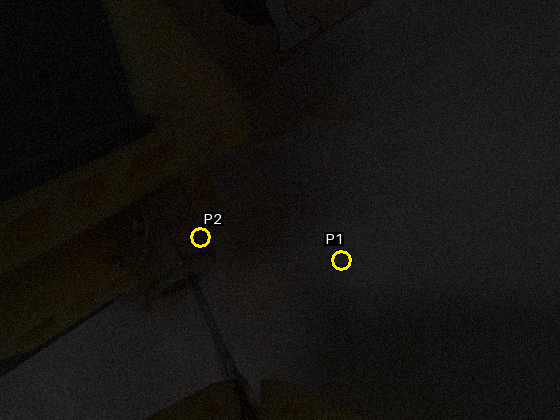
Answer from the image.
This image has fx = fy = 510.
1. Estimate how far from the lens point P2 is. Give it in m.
0.091 meters.
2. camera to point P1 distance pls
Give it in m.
0.112 meters.
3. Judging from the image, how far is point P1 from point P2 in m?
0.035 meters.
